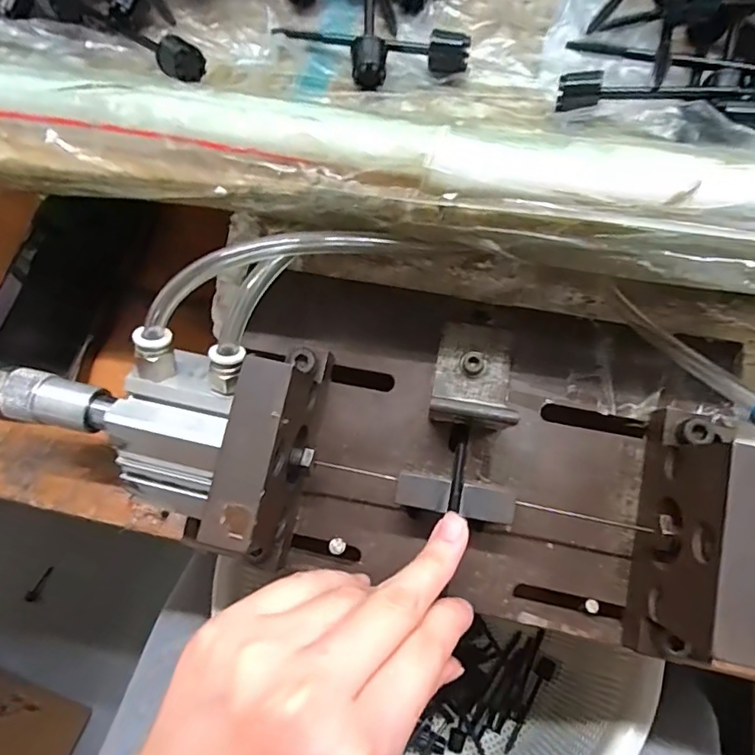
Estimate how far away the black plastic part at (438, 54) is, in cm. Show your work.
Edges: (271, 34), (471, 37)
Physical size ≈ 8.7 cm
Size in the image = √((471 - 271)² + (37 - 34)²) = 200 px
Focal length ≈ 520 px
Distance = focal length · physical size / size in the image = 520 · 8.7 / 200 = 22.6 cm
